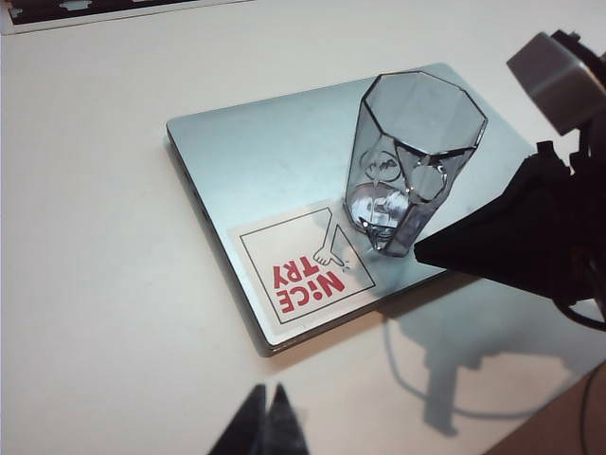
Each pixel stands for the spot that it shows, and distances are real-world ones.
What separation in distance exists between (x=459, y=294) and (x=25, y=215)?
1.120 ft

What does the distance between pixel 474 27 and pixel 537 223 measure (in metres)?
0.475

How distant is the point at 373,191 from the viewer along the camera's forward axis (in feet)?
0.979

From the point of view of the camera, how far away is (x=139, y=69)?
0.444 metres

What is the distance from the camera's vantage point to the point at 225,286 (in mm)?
318

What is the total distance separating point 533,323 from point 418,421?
128 mm

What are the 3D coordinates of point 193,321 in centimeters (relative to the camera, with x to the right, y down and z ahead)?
(-8.2, 6.5, 29.9)

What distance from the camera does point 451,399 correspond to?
29.4cm

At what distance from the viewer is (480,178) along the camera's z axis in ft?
1.302

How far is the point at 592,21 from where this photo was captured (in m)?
0.667

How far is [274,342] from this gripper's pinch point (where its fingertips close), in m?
0.188

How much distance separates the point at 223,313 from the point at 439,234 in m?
0.158

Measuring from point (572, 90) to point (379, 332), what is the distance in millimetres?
198

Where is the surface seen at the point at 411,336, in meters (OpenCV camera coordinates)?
(0.074, 0.079, 0.316)

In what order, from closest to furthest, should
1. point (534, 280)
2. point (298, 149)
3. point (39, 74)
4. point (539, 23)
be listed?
point (534, 280), point (298, 149), point (39, 74), point (539, 23)

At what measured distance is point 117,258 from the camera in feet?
1.046

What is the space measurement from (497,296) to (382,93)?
7.38 inches

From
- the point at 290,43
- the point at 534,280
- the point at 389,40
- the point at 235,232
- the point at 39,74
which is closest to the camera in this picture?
the point at 534,280

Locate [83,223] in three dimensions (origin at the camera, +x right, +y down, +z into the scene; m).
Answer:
(-0.174, -0.004, 0.332)

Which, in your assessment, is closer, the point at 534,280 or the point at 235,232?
the point at 534,280

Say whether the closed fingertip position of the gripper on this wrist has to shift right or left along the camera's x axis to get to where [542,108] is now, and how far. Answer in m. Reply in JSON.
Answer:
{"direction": "right", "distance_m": 0.111}

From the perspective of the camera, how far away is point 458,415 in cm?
28.8

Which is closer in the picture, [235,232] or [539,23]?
[235,232]

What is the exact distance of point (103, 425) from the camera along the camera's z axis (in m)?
0.256

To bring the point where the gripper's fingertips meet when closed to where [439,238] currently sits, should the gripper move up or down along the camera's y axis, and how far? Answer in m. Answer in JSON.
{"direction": "up", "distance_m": 0.032}

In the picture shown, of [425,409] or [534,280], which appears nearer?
[534,280]

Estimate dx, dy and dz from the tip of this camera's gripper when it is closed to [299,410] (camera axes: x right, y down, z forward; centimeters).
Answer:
(0.2, 7.8, 18.1)
